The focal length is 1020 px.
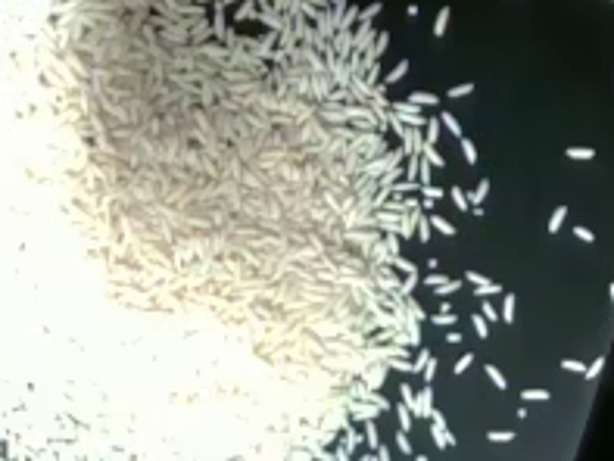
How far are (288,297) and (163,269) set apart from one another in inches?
1.15

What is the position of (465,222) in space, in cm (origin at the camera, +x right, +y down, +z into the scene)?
(3.8, -0.2, 24.1)

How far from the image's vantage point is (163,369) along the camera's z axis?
233mm

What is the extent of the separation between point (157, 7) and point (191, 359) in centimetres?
8.0

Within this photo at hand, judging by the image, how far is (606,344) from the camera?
0.815 feet

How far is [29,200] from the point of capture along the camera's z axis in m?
0.23

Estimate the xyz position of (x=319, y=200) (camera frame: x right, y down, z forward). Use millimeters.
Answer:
(3, -7, 235)

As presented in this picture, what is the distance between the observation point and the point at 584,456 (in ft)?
0.82

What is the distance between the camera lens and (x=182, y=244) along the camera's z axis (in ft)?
0.76

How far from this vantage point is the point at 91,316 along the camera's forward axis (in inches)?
9.06

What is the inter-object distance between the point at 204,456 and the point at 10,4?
11.0 cm

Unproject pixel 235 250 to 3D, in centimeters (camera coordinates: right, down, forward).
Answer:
(-1.6, 0.5, 23.3)

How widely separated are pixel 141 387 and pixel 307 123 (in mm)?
71

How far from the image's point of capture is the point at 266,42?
231 mm

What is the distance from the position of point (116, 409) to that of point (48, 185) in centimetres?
5.3

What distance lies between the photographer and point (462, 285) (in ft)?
0.79

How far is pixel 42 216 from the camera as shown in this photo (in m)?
0.23

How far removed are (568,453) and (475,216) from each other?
0.209 ft
